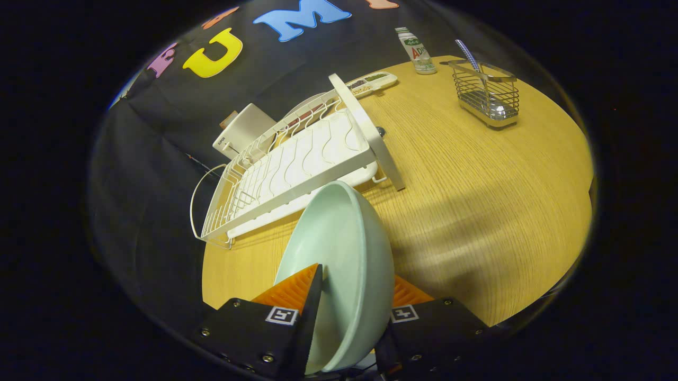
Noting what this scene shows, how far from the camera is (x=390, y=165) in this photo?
162 millimetres

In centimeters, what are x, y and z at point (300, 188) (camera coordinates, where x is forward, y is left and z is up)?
(18.5, 4.7, 1.2)

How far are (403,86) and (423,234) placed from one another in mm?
449

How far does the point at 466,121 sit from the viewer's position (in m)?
0.208

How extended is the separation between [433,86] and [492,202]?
37.6cm

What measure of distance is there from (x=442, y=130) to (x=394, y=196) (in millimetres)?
152

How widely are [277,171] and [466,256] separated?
382 mm

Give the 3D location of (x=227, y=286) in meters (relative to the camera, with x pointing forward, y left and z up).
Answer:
(0.289, 0.277, -0.244)

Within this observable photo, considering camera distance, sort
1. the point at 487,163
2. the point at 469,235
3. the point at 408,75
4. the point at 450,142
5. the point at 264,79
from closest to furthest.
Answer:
the point at 469,235 → the point at 487,163 → the point at 450,142 → the point at 408,75 → the point at 264,79

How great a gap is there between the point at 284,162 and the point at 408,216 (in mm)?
304

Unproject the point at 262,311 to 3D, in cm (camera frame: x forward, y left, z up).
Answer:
(6.1, 4.1, -6.6)

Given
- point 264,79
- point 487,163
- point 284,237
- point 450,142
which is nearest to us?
point 487,163

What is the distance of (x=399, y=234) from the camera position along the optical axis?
0.591 feet

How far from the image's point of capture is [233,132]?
34.9 centimetres

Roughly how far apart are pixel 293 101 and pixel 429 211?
2.362 feet

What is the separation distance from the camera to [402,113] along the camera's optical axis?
0.974ft

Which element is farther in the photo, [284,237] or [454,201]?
[284,237]

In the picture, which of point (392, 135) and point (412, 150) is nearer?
point (412, 150)

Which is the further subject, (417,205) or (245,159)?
(245,159)

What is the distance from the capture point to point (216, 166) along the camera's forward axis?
0.782 meters

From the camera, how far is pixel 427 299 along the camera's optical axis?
7.7 centimetres

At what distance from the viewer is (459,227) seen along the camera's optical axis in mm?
145

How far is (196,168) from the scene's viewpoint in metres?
0.733
